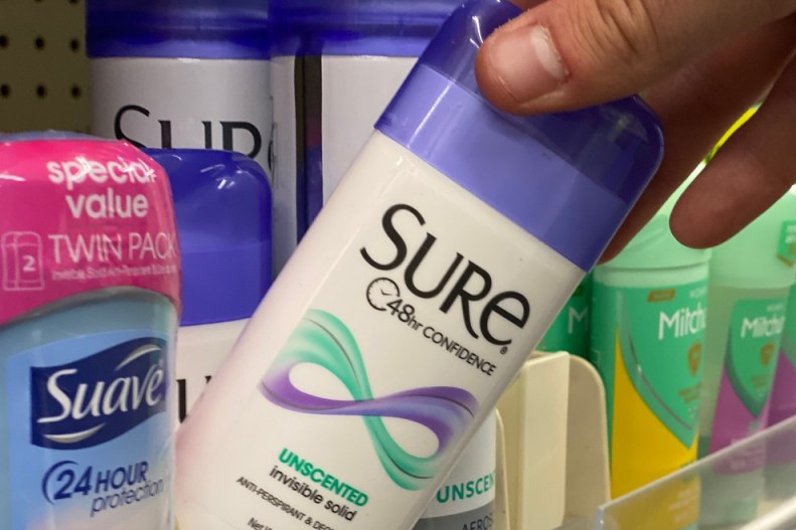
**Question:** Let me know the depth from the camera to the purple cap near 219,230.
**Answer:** Around 39.4 cm

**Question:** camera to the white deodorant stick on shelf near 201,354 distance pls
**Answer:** Around 40.1 cm

